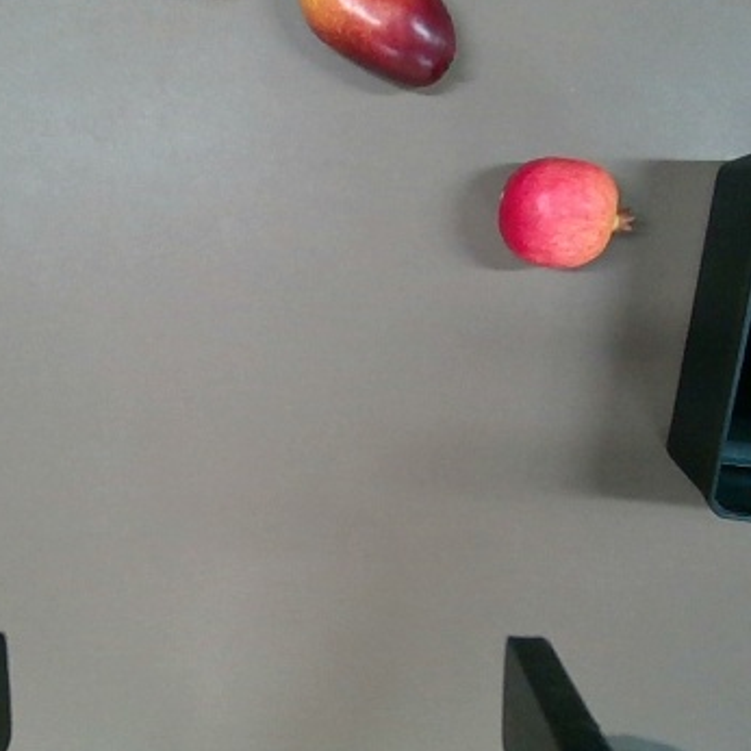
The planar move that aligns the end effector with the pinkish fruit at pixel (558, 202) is 171 mm right and 132 mm up.
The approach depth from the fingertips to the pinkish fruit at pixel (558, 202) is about 389 mm.
